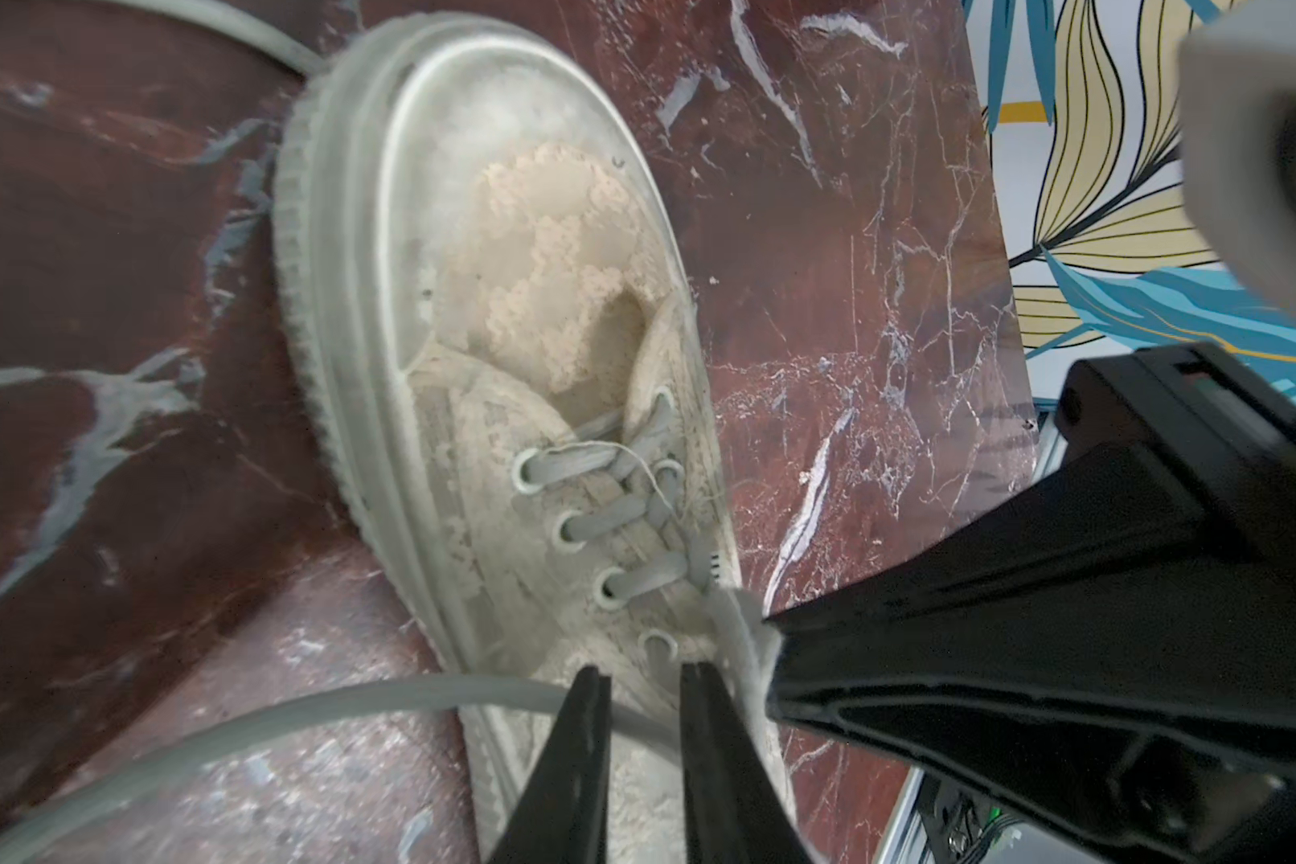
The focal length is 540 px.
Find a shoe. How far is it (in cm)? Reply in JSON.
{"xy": [488, 306], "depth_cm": 11.8}
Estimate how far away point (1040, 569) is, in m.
0.093
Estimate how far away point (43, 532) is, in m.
0.098
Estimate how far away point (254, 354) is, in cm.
12.0
